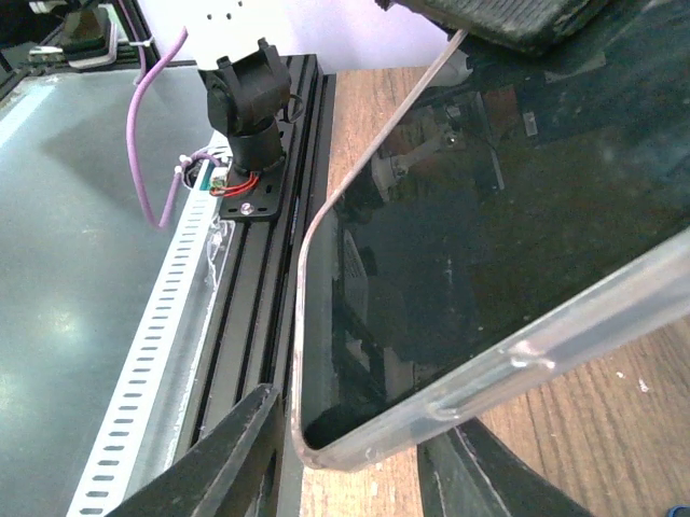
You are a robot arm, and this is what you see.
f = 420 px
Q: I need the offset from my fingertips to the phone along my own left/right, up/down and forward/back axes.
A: Right 0.022 m, up 0.048 m, back 0.015 m
